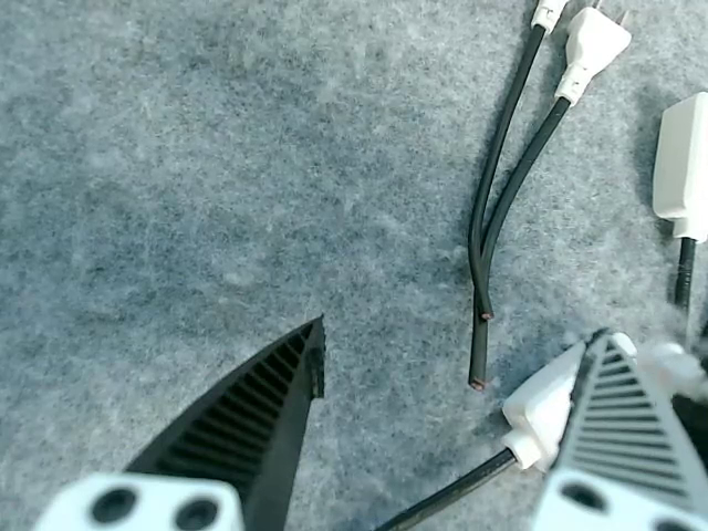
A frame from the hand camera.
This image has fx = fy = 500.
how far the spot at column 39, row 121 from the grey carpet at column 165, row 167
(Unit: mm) 68 mm
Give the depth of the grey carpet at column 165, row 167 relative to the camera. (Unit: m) 0.253 m
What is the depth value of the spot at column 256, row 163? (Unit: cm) 24.7 cm
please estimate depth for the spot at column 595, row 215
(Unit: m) 0.265 m
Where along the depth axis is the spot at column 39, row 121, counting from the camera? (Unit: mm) 252 mm
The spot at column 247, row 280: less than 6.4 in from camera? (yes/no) no
